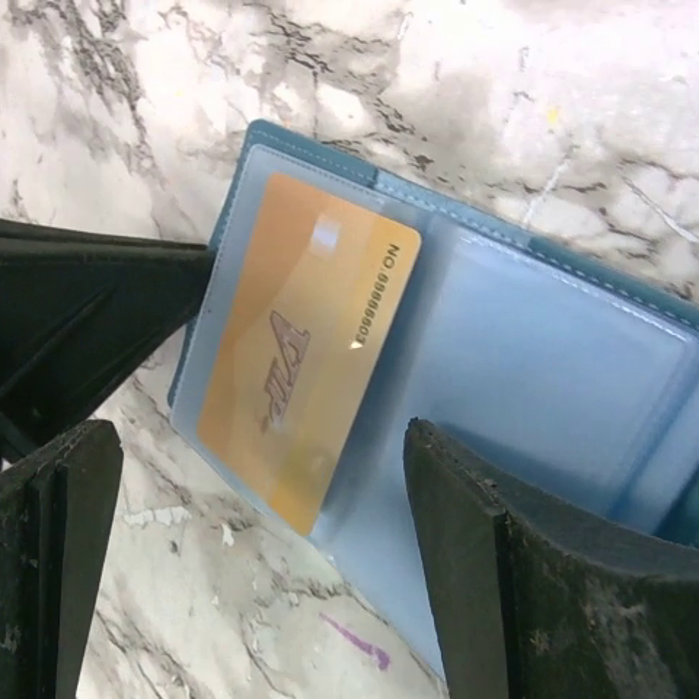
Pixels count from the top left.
Q1. Which way is the tan credit card at (331,254), left or right of the gripper jaws?
A1. right

Q2. how far in front of the tool tip is the tan credit card at (331,254), along the approach
Report lengths in millimeters.
A2. 41

